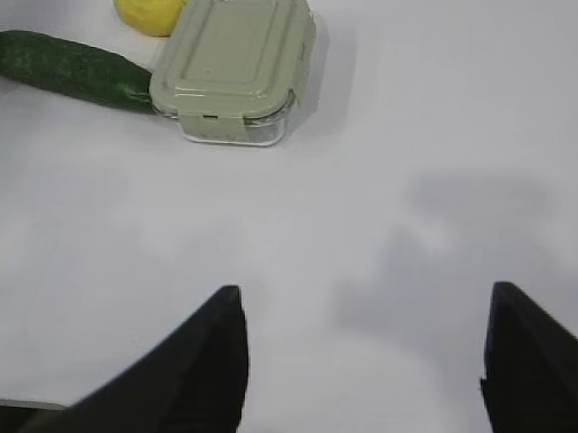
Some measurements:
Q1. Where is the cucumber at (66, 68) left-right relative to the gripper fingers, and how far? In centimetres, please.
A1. 22.4 to the left

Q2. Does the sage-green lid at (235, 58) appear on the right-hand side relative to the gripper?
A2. No.

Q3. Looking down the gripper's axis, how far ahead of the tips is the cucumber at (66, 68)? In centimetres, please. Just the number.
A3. 35.2

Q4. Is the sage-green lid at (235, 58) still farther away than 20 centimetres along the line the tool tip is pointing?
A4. Yes.

